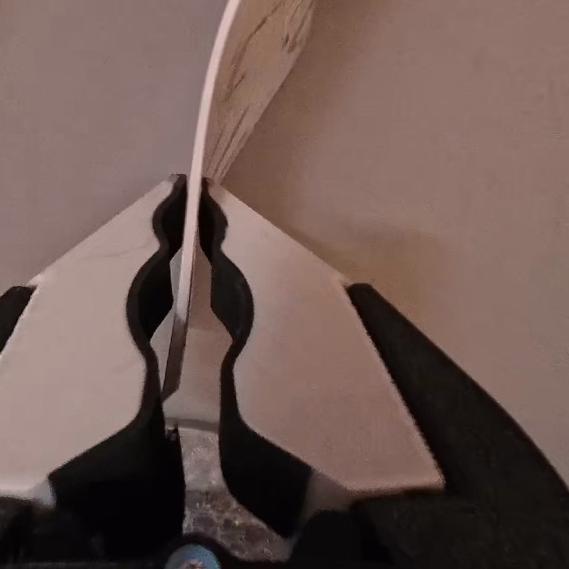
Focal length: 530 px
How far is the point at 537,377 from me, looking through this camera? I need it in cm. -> Roughly 29.3 centimetres.
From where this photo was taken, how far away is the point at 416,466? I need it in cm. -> Looks like 7.2 centimetres.
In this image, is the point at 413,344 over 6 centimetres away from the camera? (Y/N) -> Y
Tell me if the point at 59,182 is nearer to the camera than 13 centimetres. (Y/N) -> N
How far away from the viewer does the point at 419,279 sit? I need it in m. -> Close to 0.264 metres.
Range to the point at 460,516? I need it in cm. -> I'd estimate 6.8 centimetres.
